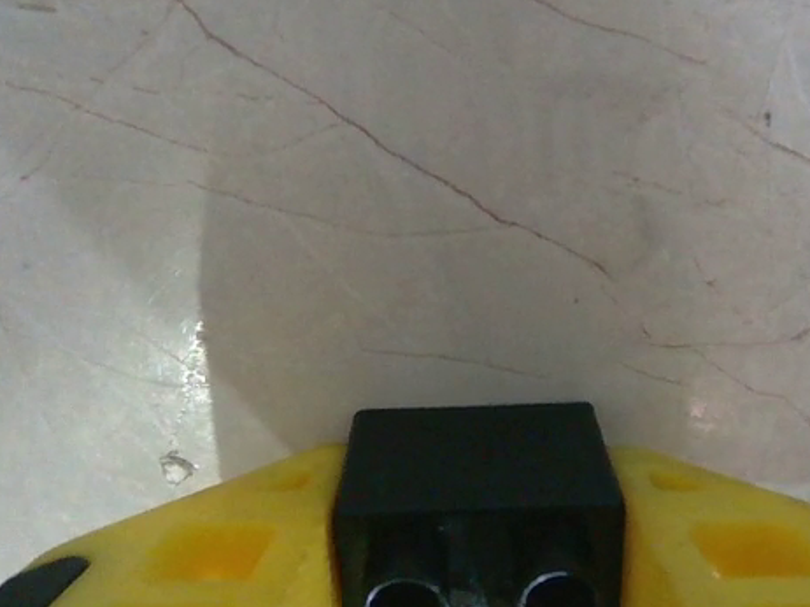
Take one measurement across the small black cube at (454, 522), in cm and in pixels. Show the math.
True span ≈ 3.1 cm
Opposite edges: (333, 522), (623, 522)
Span in pixels = 623 - 333 = 290 px
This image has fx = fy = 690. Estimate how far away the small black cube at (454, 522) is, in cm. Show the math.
Distance = focal length × true span / span in pixels = 690 × 3.1 / 290 = 7.4 cm
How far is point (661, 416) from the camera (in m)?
0.09
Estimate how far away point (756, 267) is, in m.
0.09
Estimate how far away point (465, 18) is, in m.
0.07
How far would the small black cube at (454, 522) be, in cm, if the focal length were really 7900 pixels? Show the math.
Distance = focal length × true span / span in pixels = 7900 × 3.1 / 290 = 84.4 cm
